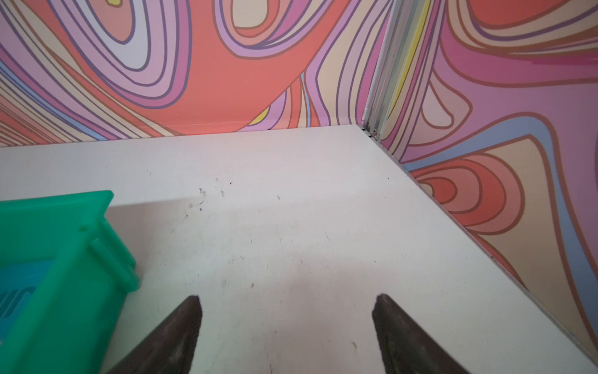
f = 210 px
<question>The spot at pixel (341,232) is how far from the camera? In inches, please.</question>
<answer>About 9.4 in.</answer>
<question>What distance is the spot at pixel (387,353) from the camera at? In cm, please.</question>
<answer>About 8.3 cm.</answer>
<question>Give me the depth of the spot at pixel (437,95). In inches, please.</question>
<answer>About 12.9 in.</answer>
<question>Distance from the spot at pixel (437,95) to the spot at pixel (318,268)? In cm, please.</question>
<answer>About 32.0 cm.</answer>
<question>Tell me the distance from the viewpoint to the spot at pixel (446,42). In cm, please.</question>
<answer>About 30.6 cm.</answer>
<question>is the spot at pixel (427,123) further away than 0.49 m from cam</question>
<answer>Nope.</answer>
